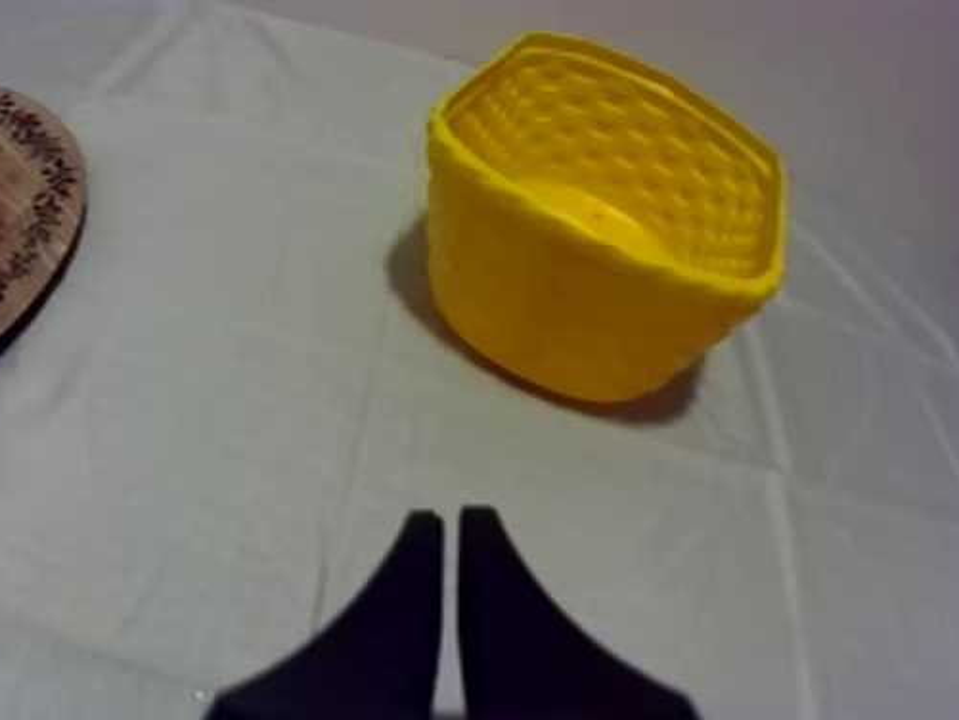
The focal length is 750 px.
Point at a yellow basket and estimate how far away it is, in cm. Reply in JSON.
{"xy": [609, 188], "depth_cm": 49.2}
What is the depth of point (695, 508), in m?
0.352
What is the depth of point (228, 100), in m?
0.468
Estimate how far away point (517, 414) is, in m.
0.358
